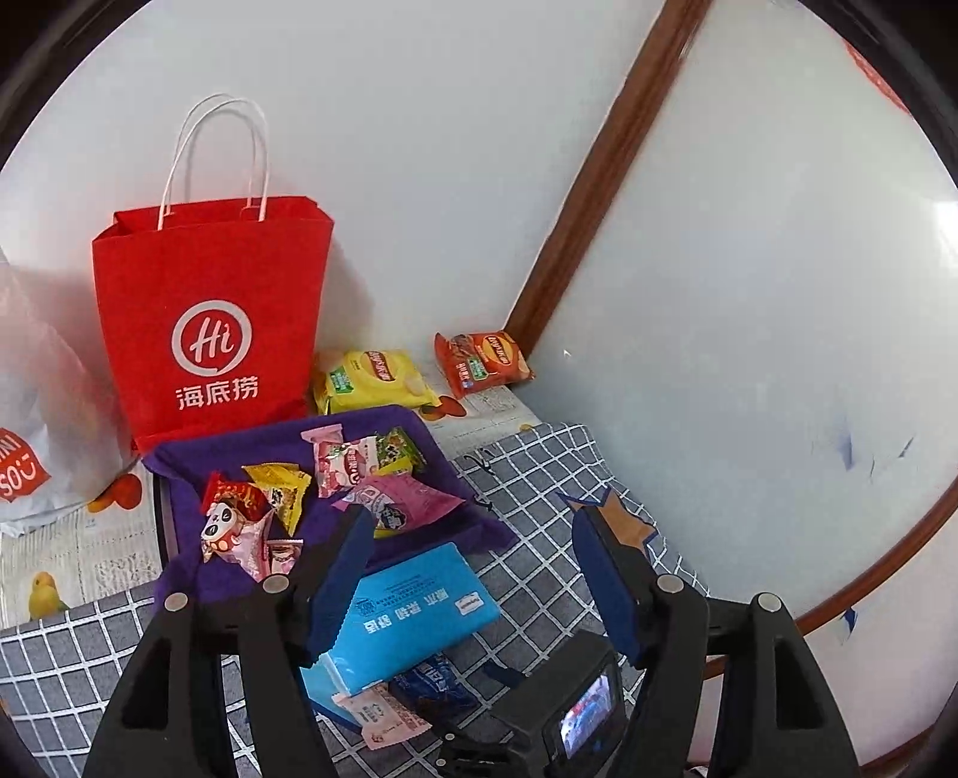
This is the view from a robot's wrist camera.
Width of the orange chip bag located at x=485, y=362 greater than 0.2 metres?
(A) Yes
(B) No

B

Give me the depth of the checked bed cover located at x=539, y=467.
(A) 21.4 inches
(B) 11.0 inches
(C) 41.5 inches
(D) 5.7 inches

A

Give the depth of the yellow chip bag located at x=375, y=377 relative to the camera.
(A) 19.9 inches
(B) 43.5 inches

A

